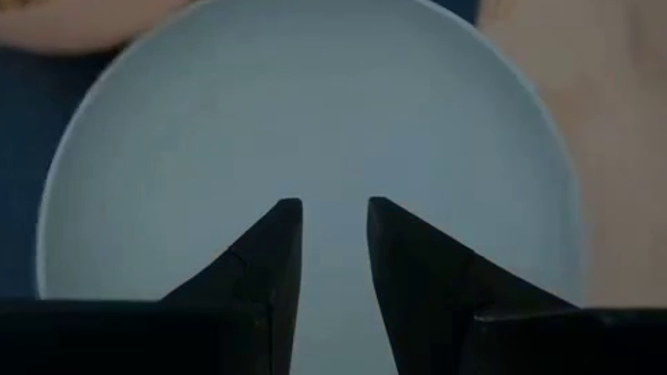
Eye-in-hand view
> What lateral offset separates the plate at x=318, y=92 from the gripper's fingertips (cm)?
left: 0.3 cm
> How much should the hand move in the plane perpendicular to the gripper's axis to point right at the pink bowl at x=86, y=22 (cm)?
left: 9.8 cm; up: 4.1 cm
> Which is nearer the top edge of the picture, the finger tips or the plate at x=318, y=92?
the plate at x=318, y=92
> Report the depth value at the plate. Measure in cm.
about 20.4 cm
